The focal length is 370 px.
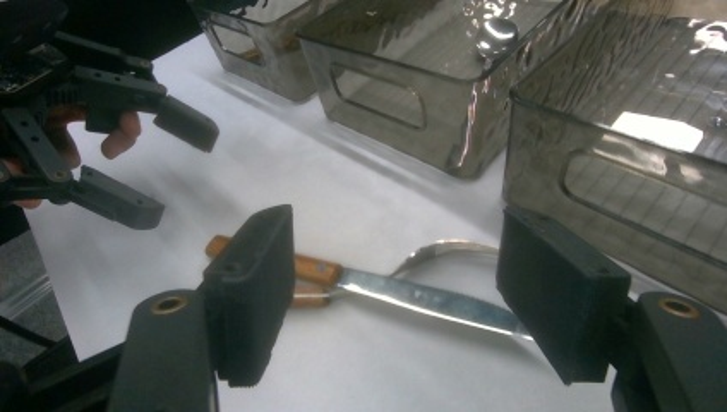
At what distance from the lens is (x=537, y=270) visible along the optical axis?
0.08 m

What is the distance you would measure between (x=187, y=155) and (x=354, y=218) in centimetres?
18.0

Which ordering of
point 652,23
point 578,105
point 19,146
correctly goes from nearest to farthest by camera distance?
point 19,146
point 578,105
point 652,23

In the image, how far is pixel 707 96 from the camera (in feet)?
0.83

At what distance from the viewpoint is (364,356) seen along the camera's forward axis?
0.19 metres

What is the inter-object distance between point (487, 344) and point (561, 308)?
118 millimetres

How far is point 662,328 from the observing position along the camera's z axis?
59 millimetres

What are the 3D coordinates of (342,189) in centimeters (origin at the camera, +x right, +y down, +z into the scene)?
(-1.5, -1.2, 26.8)

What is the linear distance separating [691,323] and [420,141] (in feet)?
0.66

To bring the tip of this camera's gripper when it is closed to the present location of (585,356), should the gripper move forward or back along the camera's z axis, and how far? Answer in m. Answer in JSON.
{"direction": "back", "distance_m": 0.041}

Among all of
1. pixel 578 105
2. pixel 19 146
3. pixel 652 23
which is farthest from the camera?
pixel 652 23

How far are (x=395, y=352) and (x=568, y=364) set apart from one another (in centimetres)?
12.4

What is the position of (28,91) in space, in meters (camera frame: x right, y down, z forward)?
(-0.176, -0.060, 0.195)

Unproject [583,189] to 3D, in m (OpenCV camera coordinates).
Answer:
(0.107, -0.008, 0.180)

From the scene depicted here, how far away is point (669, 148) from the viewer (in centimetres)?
14.0

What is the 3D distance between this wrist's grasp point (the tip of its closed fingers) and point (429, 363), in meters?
0.10

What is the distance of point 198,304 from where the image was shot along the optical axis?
0.208ft

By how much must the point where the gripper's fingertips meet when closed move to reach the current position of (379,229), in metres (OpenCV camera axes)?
(0.002, 0.008, 0.127)

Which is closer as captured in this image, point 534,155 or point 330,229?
point 534,155

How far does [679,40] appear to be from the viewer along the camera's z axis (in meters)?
0.30

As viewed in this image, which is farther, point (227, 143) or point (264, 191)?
point (227, 143)

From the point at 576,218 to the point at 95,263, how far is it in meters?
0.32

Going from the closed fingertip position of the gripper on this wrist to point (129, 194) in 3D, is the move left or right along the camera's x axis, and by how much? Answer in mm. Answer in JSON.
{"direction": "left", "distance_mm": 131}

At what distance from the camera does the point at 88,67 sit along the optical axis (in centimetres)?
22.7

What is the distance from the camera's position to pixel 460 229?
0.23 metres

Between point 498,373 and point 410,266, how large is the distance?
0.07 meters

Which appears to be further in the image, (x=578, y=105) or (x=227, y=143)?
(x=227, y=143)
